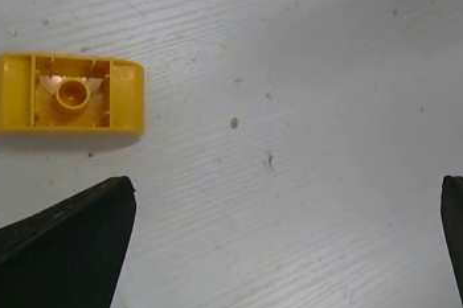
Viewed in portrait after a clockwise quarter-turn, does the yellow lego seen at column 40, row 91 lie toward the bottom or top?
Top

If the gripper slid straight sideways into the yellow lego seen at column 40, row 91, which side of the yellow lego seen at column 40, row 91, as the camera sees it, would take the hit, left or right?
Right

